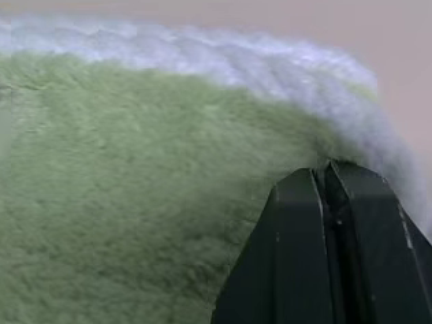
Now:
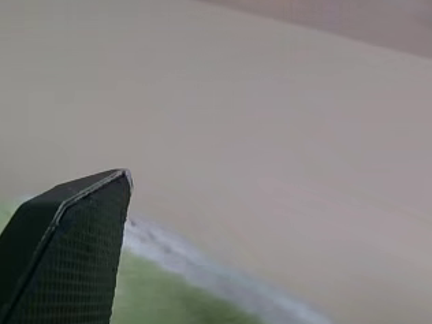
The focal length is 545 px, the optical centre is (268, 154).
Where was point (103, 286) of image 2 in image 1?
on the gripper
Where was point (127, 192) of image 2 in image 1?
on the gripper
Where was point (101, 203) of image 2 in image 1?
on the gripper
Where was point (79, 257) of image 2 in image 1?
on the gripper
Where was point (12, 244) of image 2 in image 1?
on the gripper
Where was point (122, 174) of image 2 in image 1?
on the gripper
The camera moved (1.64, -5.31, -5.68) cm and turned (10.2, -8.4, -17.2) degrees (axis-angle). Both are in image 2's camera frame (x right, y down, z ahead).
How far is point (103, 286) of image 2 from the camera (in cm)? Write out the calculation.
In image 1: it moves with the camera, so can't triangulate
Estimated depth ≈ 8.6 cm
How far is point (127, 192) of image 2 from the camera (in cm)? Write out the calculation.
In image 1: it moves with the camera, so can't triangulate
Estimated depth ≈ 10.2 cm
